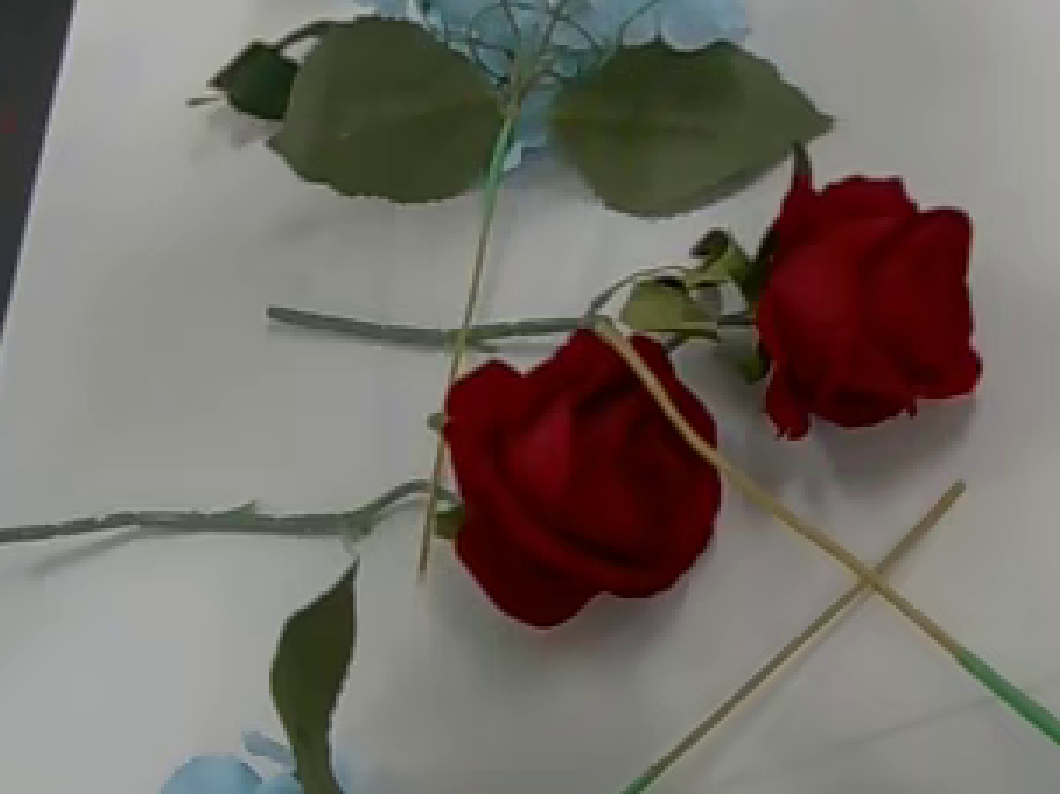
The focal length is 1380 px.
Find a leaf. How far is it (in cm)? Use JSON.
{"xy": [652, 127], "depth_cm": 54.3}
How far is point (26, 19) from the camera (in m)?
2.58
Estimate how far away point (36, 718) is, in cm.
50.8
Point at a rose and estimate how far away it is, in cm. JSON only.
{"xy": [862, 295], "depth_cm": 42.7}
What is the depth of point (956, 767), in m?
0.39
